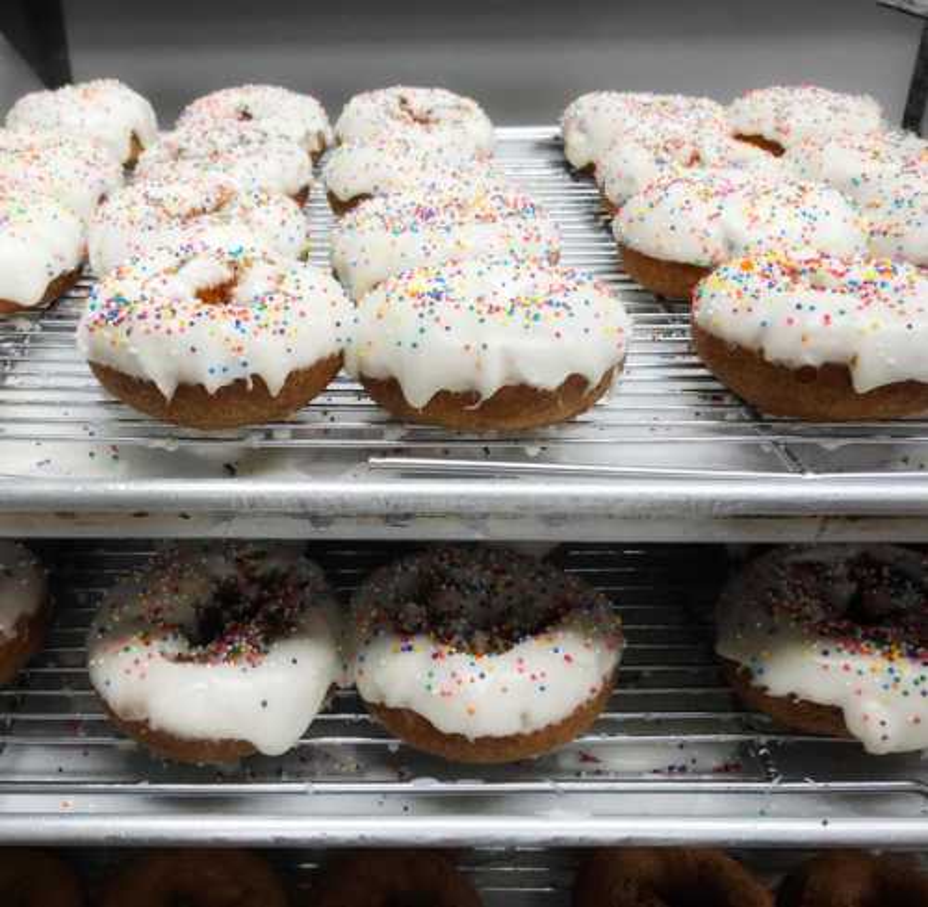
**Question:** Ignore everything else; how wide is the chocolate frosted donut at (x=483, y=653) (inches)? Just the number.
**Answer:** 3.5

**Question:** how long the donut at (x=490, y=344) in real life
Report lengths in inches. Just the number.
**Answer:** 3.5

